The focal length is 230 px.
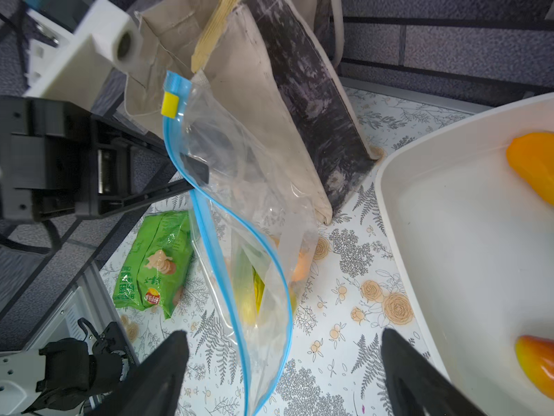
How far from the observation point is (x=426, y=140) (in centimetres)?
33.0

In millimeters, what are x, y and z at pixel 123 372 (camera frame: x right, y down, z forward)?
(-300, 298, 455)

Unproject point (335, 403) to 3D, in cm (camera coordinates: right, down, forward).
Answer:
(8.0, 24.9, 31.4)

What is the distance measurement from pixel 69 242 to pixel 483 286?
852 millimetres

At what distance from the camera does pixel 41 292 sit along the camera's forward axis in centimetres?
60.4

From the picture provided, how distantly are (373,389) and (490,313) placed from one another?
17.3 cm

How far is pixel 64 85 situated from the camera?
0.158m

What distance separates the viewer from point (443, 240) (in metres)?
0.336

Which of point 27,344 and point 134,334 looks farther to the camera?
point 27,344

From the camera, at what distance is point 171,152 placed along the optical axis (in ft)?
0.585

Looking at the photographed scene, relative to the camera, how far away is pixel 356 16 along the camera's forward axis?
442mm

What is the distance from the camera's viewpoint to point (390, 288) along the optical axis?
1.119 ft

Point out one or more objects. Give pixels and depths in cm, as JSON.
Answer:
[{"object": "gaping zipper", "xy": [198, 208], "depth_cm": 19.0}, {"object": "slider", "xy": [170, 104], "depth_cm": 16.8}]

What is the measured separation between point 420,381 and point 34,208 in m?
0.194

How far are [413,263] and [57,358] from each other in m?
0.570

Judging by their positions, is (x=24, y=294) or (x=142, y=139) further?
(x=24, y=294)

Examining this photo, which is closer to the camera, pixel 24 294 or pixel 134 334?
pixel 134 334

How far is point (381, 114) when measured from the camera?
18.41 inches
